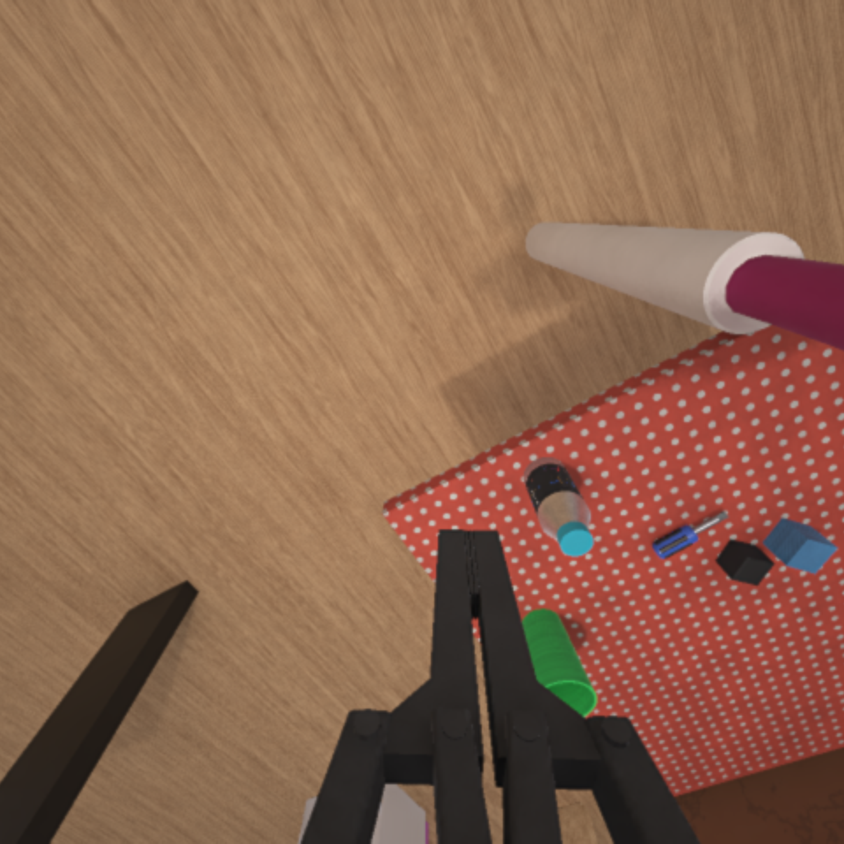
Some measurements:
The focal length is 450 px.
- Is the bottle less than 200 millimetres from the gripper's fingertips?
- nope
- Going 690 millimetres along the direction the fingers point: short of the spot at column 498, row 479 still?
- nope
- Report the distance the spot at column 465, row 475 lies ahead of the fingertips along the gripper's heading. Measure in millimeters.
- 342 millimetres
